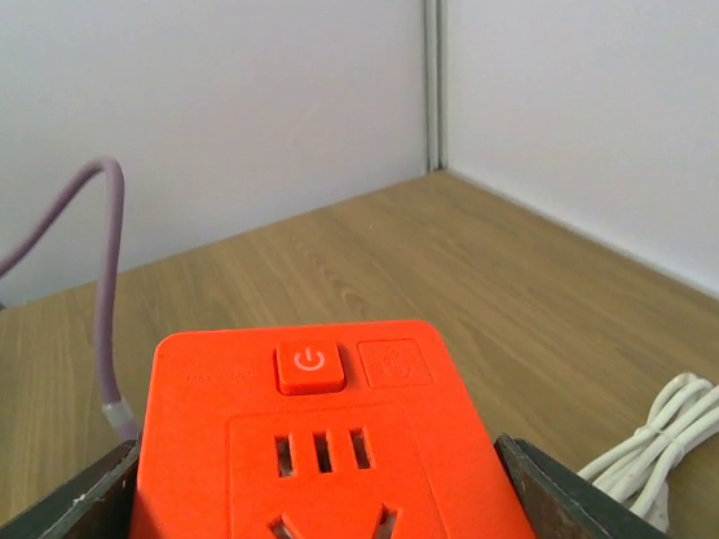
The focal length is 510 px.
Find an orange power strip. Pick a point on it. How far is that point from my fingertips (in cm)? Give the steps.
Where the fingertips would meet: at (327, 469), depth ≈ 9.6 cm
Orange power strip: at (321, 467), depth ≈ 7.9 cm
Forward = object depth − fingertip depth = 7.9 − 9.6 = -1.7 cm
Right of the fingertips ≈ -0.1 cm
Down from the fingertips ≈ -0.6 cm
Straight-line distance = √(forward² + right² + down²) = √((-1.7)² + (-0.1)² + (-0.6)²) = 1.8 cm
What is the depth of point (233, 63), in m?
0.674
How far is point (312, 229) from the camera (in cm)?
71.6
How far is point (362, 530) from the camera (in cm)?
7.0
